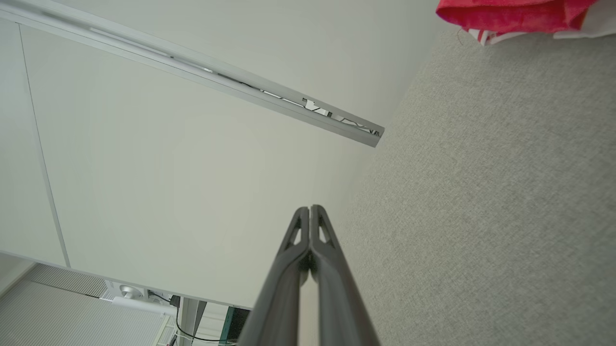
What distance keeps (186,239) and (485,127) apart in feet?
3.237

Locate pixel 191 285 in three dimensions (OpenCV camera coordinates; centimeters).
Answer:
(-51.4, 42.5, 104.2)

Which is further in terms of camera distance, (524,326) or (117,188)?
(117,188)

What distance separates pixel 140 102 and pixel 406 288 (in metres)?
0.812

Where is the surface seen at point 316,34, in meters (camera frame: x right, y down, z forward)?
(0.023, -0.394, 0.599)

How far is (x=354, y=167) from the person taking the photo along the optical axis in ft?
2.538

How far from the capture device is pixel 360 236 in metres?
0.350

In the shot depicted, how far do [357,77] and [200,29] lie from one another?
425 millimetres

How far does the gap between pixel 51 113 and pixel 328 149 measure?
844 mm

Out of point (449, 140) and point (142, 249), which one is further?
point (142, 249)

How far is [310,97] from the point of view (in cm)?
67.6

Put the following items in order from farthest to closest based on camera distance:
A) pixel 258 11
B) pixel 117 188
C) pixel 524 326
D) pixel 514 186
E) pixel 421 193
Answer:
1. pixel 117 188
2. pixel 258 11
3. pixel 421 193
4. pixel 514 186
5. pixel 524 326

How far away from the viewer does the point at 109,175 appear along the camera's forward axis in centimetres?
78.4

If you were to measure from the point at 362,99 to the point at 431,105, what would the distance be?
418mm

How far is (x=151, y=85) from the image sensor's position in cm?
65.8

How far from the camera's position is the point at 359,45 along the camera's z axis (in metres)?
0.610

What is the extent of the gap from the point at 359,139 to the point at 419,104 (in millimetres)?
416

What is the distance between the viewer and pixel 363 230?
34.8cm

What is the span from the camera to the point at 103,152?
746 millimetres

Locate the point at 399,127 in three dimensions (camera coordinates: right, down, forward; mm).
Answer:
(139, -94, 356)

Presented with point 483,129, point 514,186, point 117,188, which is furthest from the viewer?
point 117,188

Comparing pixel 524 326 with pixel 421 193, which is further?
pixel 421 193

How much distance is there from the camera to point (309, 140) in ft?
2.415
